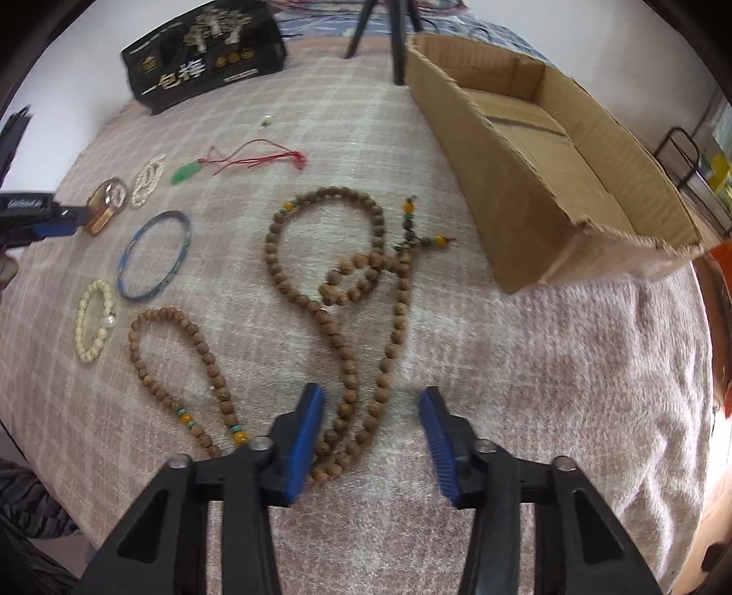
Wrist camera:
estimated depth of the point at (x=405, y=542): 0.093 m
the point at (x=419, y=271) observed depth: 0.135 m
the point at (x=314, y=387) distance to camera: 0.109 m
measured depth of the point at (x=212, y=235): 0.147 m
